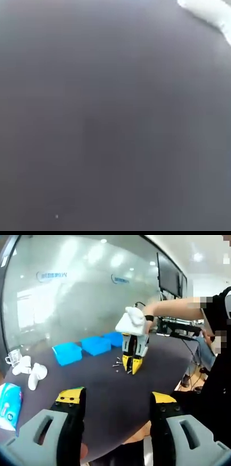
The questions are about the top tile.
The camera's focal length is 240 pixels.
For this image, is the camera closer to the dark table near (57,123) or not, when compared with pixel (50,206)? no
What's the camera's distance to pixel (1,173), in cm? ~12.9 cm
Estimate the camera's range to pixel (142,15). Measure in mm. ~261 mm
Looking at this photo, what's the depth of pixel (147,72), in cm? ~20.5 cm
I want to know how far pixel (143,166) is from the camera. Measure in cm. ~15.4 cm
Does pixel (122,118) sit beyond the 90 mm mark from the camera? yes
